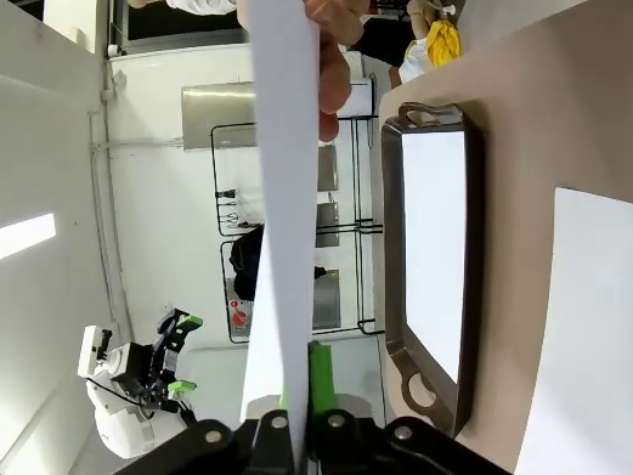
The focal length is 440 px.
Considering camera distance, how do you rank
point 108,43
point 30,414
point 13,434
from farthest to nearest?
point 108,43 > point 30,414 > point 13,434

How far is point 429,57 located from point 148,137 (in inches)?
114.74

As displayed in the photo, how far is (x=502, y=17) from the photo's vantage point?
64.99 inches

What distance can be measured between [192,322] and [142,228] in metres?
3.879

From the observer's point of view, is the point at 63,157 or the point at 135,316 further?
the point at 135,316

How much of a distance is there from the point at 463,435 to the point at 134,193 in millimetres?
4139

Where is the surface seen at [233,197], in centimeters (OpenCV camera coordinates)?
(-79.4, -38.6, 415.6)

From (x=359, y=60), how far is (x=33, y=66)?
113.39 inches

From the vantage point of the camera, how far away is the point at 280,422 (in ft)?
0.327

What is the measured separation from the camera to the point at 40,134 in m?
2.698

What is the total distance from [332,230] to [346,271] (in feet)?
1.553

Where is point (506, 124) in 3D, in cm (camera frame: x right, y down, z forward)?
(17.0, -10.1, 35.9)

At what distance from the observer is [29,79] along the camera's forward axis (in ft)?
7.933

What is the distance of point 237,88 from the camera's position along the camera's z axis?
396.3 cm

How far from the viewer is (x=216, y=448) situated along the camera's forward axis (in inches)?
3.57

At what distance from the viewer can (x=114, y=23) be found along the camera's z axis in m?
3.767

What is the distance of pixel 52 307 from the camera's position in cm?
277.2

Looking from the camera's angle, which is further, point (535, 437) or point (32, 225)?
point (32, 225)

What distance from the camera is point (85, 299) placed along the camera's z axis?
3.384 m

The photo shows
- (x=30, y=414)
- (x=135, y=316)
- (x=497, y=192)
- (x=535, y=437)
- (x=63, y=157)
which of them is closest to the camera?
(x=535, y=437)

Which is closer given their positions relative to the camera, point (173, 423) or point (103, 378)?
point (103, 378)

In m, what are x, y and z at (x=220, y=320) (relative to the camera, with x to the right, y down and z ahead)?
(-0.987, 0.851, 4.389)

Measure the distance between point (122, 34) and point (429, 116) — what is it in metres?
4.332
